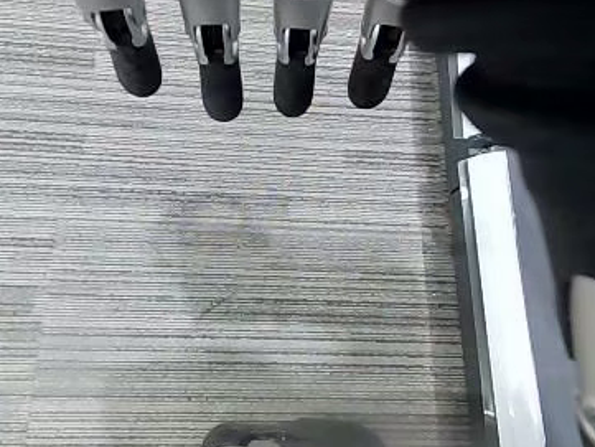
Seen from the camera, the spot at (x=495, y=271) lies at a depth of 434 millimeters.
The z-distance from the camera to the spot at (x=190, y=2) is 136 millimeters.
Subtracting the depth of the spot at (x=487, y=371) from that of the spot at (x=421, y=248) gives 163 millimeters.
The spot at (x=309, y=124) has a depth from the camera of 608 millimeters.
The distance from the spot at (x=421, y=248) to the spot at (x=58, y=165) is 421 millimeters.
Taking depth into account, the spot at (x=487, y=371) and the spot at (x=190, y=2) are 380 millimeters apart.
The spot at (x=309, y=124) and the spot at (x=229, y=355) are 277 millimeters apart.
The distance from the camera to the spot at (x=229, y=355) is 542 millimeters.
